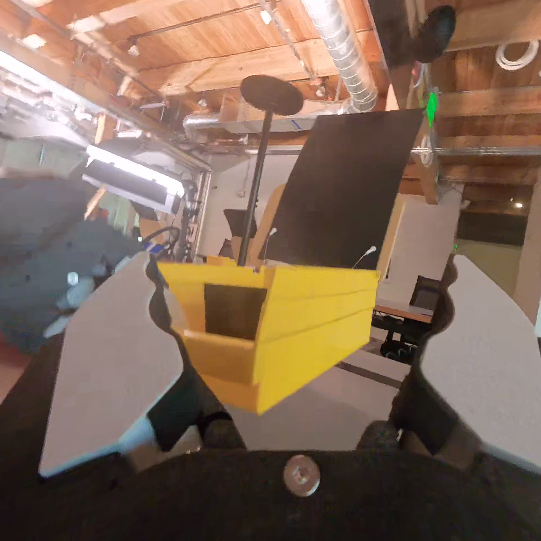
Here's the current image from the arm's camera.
Which is closer to the camera if you compare the yellow bin seen at x=292, y=329 and the black board seen at x=343, y=187?
a: the black board
b: the yellow bin
-> b
Please verify whether the lens is less than 160 centimetres from the silver duct seen at x=335, y=28.
a: No
b: Yes
-> a
How far away does the point at x=165, y=392 sit from the point where this was shot?
a: 3.3 centimetres
b: 7.0 centimetres
-> b
At what distance from the camera does the grey worktop seen at x=311, y=425 appear?
a: 21.6 centimetres
b: 33.7 centimetres
c: 52.6 centimetres
d: 13.8 centimetres
-> b
Depth ordering question: the point at x=205, y=389 in front of the point at x=515, y=111 relative to the camera?
a: No
b: Yes
-> b
Find the distance between the point at x=318, y=213 and the camera.
a: 6.6 centimetres
b: 31.8 centimetres
c: 14.5 centimetres
d: 69.8 centimetres
-> d
Give me the depth of the point at x=458, y=289.
a: 4.3 centimetres
b: 9.2 centimetres
-> b
The point at x=361, y=382 — depth?
a: 25.3 centimetres
b: 49.8 centimetres
-> b
